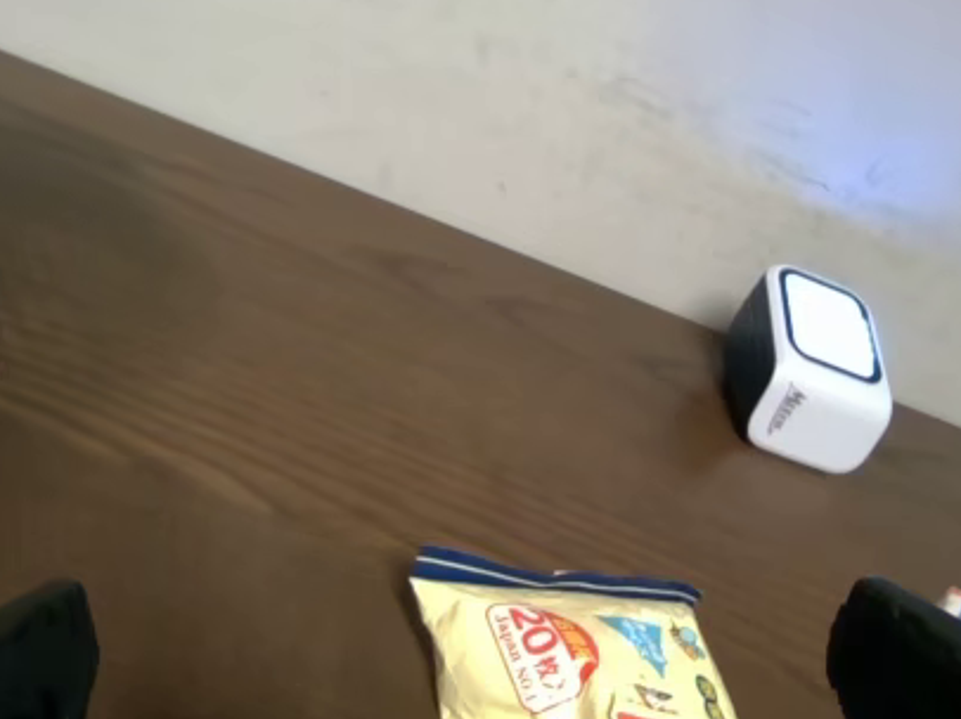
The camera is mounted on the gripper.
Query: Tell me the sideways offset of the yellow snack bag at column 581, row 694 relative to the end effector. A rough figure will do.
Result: 4 cm to the right
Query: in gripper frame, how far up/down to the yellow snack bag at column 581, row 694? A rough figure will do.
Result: 14 cm down
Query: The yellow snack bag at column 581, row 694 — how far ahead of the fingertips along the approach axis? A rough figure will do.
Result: Around 11 cm
